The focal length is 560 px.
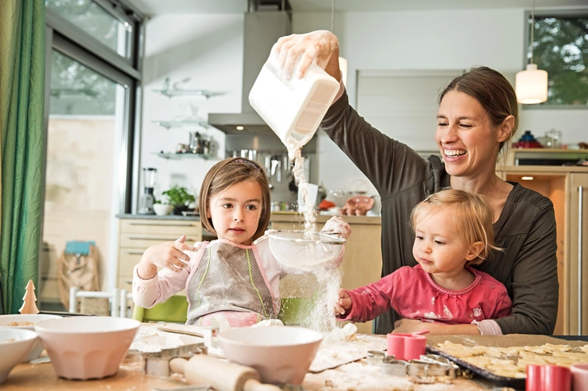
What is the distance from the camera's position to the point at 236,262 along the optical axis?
1.59m

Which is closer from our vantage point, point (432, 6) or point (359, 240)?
point (359, 240)

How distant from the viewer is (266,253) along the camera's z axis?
64.5 inches

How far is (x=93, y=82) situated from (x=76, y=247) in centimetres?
133

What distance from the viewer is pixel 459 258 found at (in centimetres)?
147

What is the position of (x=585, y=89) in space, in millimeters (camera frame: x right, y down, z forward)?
(2572, -932, 4918)

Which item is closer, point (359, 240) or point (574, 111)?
point (359, 240)

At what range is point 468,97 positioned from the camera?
62.1 inches

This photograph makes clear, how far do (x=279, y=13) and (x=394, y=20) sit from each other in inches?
42.5

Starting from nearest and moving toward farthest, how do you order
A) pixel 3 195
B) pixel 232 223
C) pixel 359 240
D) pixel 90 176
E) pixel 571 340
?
pixel 571 340 → pixel 232 223 → pixel 3 195 → pixel 359 240 → pixel 90 176

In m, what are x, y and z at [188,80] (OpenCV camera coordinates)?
(-0.99, -1.09, 5.25)

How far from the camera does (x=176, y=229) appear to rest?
441cm

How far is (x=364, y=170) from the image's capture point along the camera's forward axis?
1760 mm

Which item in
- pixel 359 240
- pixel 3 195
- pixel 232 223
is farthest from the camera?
pixel 359 240

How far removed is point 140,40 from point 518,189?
451 centimetres

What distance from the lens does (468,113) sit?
1568 mm

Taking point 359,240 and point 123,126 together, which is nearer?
point 359,240

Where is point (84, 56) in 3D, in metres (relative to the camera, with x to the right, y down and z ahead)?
(-1.59, -1.05, 4.23)

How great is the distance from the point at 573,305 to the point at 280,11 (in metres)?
3.37

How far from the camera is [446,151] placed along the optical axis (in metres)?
1.59

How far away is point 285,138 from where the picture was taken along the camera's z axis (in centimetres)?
112

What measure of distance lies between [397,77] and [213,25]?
1.80 metres

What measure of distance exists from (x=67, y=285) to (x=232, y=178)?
10.5ft
